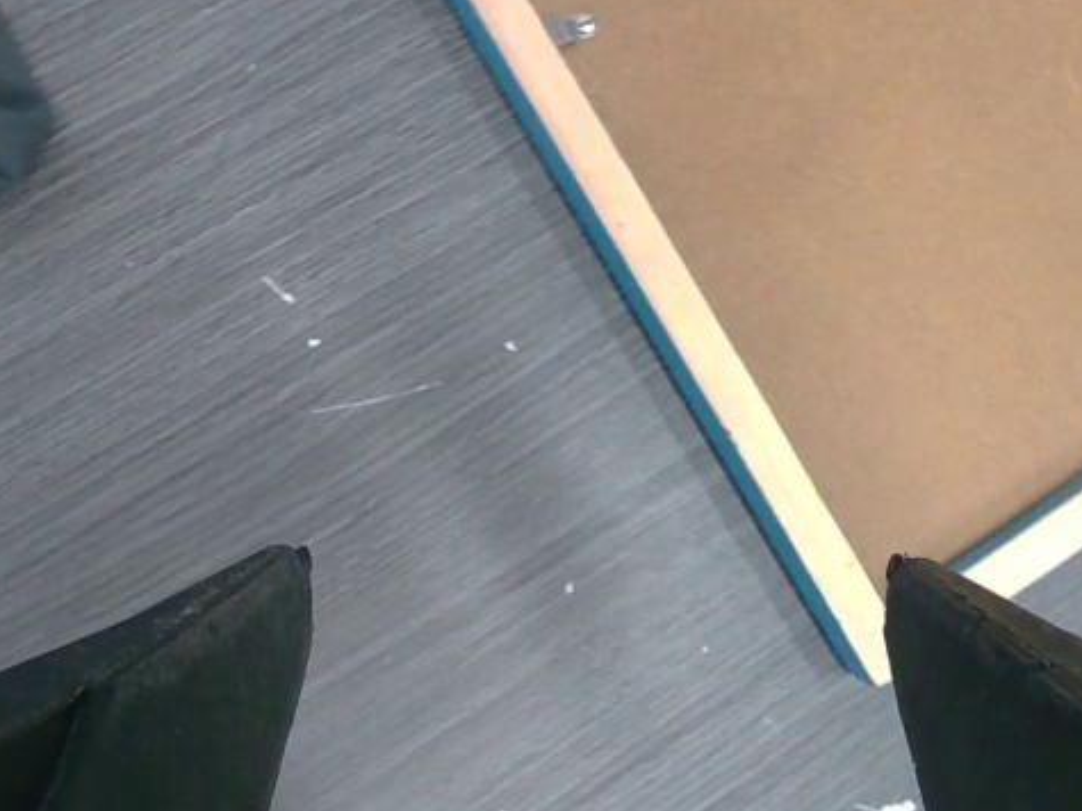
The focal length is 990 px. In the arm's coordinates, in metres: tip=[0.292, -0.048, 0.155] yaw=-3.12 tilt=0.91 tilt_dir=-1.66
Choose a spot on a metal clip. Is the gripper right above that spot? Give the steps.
Metal clip: pixel (575, 26)
Spot straight below the gripper: (537, 530)
Error right in the image ≈ 0.010 m
Error up in the image ≈ 0.144 m
Image right, in the arm's axes = (cos(yaw), sin(yaw)) = (cos(-3.12), sin(-3.12)) = (-1.000, -0.022)
Image up, in the arm's axes = (-sin(yaw), cos(yaw)) = (0.022, -1.000)
Move = error right · image right + error up · image up = 0.010 · (-1.000, -0.022) + 0.144 · (0.022, -1.000) = (-0.007, -0.144) m
Target = tip + move = (0.292, -0.048) + (-0.007, -0.144) = (0.285, -0.192) m
Length of the move = √((-0.007)² + (-0.144)²) = 0.144 m
Lined up (within 0.02 m)? 0.144 ≥ 0.02, so no
